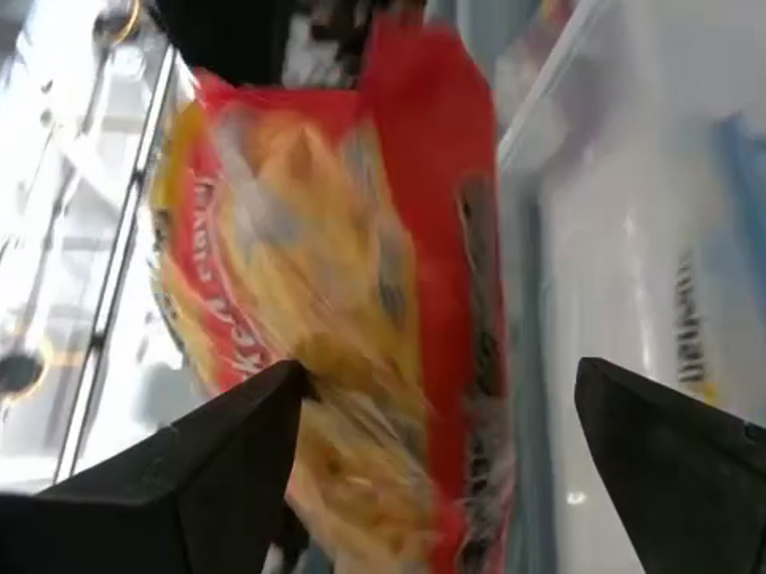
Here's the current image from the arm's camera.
The packet @ <324, 273>: lateral and vertical shift needed to align the TCP? Answer in a sentence. The move is 2.5 cm left and 2.4 cm up.
